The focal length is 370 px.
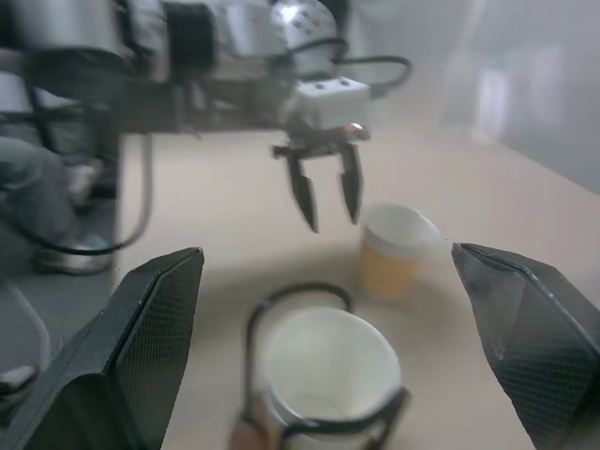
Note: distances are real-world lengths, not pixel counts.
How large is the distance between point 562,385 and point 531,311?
13 millimetres

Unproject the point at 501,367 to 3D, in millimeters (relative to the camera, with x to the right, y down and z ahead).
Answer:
(44, 31, 78)

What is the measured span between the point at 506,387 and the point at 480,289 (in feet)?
0.070

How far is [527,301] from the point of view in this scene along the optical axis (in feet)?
0.231

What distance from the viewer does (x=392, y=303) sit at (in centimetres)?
38.9

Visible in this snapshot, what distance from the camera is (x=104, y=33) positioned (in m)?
0.233

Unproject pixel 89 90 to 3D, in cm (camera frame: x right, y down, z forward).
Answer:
(-13.9, -9.1, 24.7)

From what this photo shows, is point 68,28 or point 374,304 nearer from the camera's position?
point 68,28

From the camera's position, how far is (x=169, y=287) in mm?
76

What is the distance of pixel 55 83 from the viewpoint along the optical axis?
23.8 centimetres

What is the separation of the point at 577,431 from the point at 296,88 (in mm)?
269

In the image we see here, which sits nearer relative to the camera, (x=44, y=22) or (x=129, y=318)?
(x=129, y=318)

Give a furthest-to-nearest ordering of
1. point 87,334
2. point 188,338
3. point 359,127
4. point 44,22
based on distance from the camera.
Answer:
point 359,127 > point 44,22 > point 188,338 > point 87,334

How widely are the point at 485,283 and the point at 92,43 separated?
0.840ft

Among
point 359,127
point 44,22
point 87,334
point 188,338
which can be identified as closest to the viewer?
point 87,334

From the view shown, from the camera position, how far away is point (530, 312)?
0.070m

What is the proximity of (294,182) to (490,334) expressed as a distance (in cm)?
27.0

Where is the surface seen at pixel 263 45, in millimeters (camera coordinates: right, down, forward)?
(-26, -149, 305)

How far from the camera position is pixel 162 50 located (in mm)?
277

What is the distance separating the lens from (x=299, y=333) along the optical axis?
8.91 inches

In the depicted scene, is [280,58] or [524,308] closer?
[524,308]

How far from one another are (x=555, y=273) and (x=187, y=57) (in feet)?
0.956

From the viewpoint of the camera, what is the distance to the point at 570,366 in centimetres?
6.1
